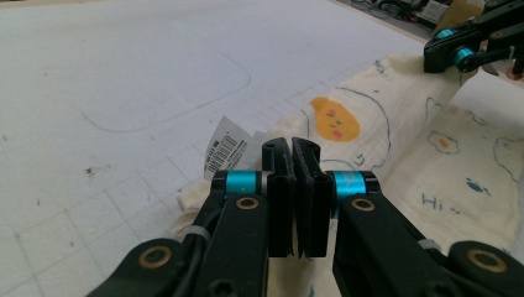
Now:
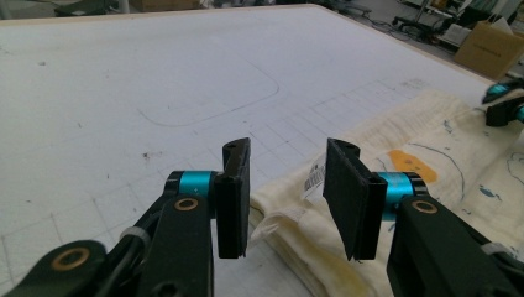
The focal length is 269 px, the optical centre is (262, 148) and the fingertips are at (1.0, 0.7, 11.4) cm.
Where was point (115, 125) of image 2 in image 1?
[52, 135]
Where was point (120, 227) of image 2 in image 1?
[51, 268]
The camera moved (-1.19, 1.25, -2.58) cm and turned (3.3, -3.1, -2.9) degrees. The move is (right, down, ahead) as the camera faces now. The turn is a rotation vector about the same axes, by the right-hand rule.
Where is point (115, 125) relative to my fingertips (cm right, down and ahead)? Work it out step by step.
Same point in image 1: (52, 135)
Lens distortion: small
Corrected for the turn = (52, 135) rotated by (-3.3, 3.1, 2.9) degrees = (75, 141)
Shift in x = 75 - 115 = -40 px
Pixels from centre = 75 - 262 = -187 px
Depth = (focal length * move right - pixels from centre * move ahead) / shift = (269 * (-1.19) - (-187) * (-2.58)) / (-40) = (-320.11 - 482.46) / (-40) = -802.57 / (-40) = 20.1 cm
Right of the camera = (x - centre x) * depth / focal length = (115 - 262) * 20.1 / 269 = -11.0 cm
Down from the camera = (y - centre y) * depth / focal length = (125 - 148) * 20.1 / 269 = -1.7 cm
From the fingertips = (right, down, depth) - fingertips = (-11.0, -1.7, 20.1) - (1.0, 0.7, 11.4) = (-12.0, -2.4, 8.7) cm
Between the fingers? no
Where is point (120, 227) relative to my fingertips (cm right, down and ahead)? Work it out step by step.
Same point in image 1: (51, 268)
Lens distortion: small
Corrected for the turn = (51, 268) rotated by (-3.3, 3.1, 2.9) degrees = (63, 271)
Shift in x = 63 - 120 = -57 px
Pixels from centre = 63 - 262 = -199 px
Depth = (focal length * move right - pixels from centre * move ahead) / shift = (269 * (-1.19) - (-199) * (-2.58)) / (-57) = (-320.11 - 513.42) / (-57) = -833.53 / (-57) = 14.6 cm
Right of the camera = (x - centre x) * depth / focal length = (120 - 262) * 14.6 / 269 = -7.7 cm
Down from the camera = (y - centre y) * depth / focal length = (227 - 148) * 14.6 / 269 = 4.3 cm
From the fingertips = (right, down, depth) - fingertips = (-7.7, 4.3, 14.6) - (1.0, 0.7, 11.4) = (-8.7, 3.6, 3.2) cm
Between the fingers? no
